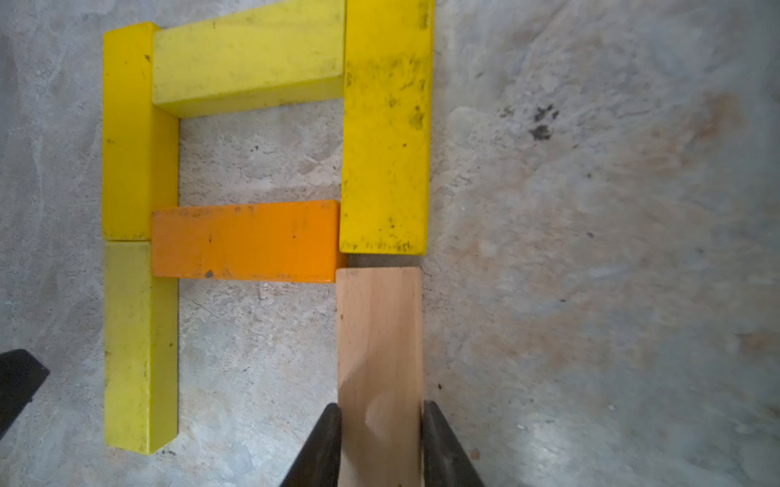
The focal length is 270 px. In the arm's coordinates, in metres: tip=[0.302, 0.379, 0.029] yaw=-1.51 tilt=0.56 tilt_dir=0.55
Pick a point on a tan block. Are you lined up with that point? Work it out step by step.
Tan block: at (378, 329)
Going straight down, the gripper lands at: (379, 413)
Gap right in the image ≈ 0.001 m
Gap up in the image ≈ 0.028 m
Image right, in the arm's axes = (cos(yaw), sin(yaw)) = (cos(-1.51), sin(-1.51)) = (0.061, -0.998)
Image up, in the arm's axes = (-sin(yaw), cos(yaw)) = (0.998, 0.061)
Move = gap right * image right + gap up * image up = 0.001 * (0.061, -0.998) + 0.028 * (0.998, 0.061) = (0.028, 0.001) m
Goal = tip + move = (0.302, 0.379) + (0.028, 0.001) = (0.330, 0.380) m
Length of the move = sqrt(0.028^2 + 0.001^2) = 0.028 m
Lined up (within 0.02 m)? 0.028 >= 0.02, so no
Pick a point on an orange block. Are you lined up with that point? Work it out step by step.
Orange block: at (244, 240)
Going straight down, the gripper lands at: (379, 413)
Gap right in the image ≈ -0.055 m
Gap up in the image ≈ 0.057 m
Image right, in the arm's axes = (cos(yaw), sin(yaw)) = (cos(-1.51), sin(-1.51)) = (0.061, -0.998)
Image up, in the arm's axes = (-sin(yaw), cos(yaw)) = (0.998, 0.061)
Move = gap right * image right + gap up * image up = -0.055 * (0.061, -0.998) + 0.057 * (0.998, 0.061) = (0.054, 0.058) m
Goal = tip + move = (0.302, 0.379) + (0.054, 0.058) = (0.356, 0.437) m
Length of the move = sqrt(0.054^2 + 0.058^2) = 0.079 m
Lined up (within 0.02 m)? 0.079 >= 0.02, so no
